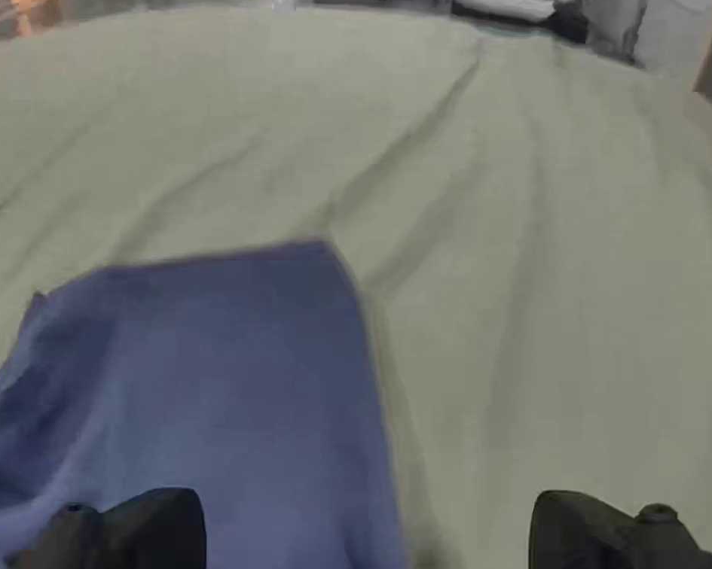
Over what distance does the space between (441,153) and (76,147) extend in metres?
0.301

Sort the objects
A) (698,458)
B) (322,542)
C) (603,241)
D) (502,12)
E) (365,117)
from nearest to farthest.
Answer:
(322,542) → (698,458) → (603,241) → (365,117) → (502,12)

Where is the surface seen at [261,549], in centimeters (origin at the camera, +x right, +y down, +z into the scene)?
(-3.3, 8.9, 12.3)

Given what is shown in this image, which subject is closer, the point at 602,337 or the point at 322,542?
the point at 322,542

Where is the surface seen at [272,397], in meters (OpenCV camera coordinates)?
(-0.033, 0.044, 0.163)

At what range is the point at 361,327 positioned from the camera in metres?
0.189

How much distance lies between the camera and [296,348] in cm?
17.8

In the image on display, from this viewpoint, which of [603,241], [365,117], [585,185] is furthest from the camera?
[365,117]

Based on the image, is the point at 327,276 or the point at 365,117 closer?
the point at 327,276

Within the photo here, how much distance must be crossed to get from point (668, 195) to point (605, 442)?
26.4 centimetres

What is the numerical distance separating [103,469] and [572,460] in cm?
18.8

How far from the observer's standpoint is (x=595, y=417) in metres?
0.167

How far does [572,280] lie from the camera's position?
0.224 meters

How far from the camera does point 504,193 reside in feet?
0.906

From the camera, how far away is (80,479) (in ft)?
0.437

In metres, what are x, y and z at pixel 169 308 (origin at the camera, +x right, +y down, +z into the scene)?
(-0.088, 0.010, 0.190)

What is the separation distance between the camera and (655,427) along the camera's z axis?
0.534ft

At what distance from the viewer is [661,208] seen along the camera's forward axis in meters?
0.287

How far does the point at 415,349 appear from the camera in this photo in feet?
0.616

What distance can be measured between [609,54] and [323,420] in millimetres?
3113

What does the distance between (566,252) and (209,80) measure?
0.371 meters

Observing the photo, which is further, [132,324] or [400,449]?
[132,324]

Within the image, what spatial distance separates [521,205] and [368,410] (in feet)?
0.594
